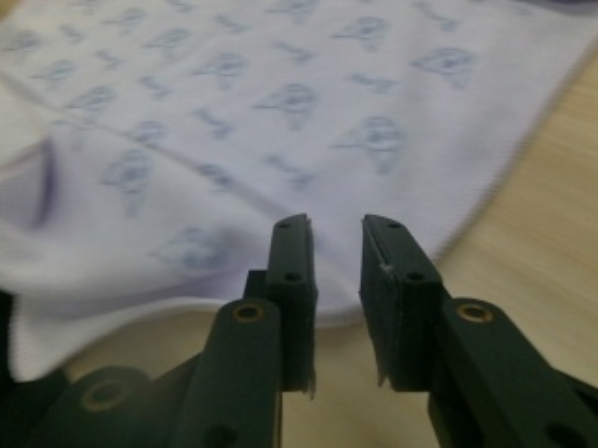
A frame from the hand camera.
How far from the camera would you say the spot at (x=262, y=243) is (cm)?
Approximately 16.1 cm.
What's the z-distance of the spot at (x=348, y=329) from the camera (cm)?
Approximately 13.3 cm.
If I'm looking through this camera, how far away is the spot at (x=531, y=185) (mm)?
Approximately 156 mm.
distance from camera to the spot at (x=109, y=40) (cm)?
Approximately 26.8 cm.
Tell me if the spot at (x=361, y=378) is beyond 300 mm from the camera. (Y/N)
N.
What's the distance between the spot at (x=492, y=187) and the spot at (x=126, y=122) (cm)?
Approximately 18.6 cm.
